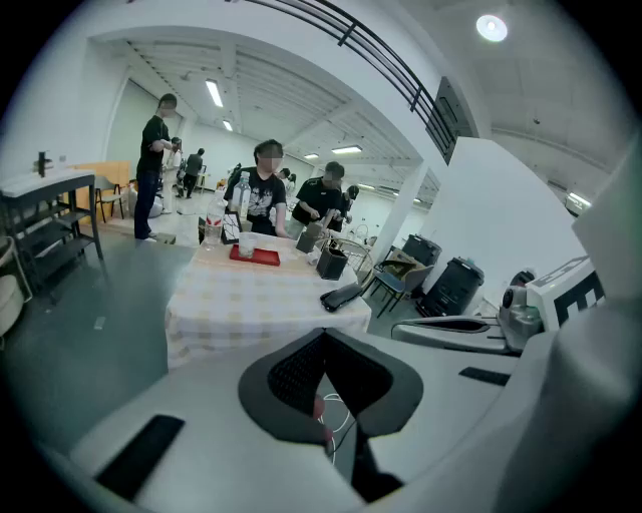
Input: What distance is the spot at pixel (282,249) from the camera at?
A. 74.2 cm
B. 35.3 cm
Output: A
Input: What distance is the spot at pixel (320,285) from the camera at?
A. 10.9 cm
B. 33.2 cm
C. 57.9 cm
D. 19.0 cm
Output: C
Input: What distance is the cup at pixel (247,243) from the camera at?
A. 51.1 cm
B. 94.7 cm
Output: A
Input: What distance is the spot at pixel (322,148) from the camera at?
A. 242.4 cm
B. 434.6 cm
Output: B
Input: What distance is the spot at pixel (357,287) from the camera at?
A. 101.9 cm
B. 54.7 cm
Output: B
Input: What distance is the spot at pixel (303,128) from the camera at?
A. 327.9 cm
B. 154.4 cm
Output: A
